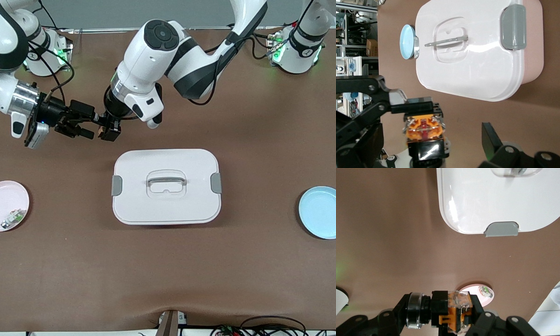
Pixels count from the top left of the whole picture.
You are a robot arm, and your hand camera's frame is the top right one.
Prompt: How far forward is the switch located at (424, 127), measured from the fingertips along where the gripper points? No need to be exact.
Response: The switch located at (424, 127) is 2 centimeters ahead.

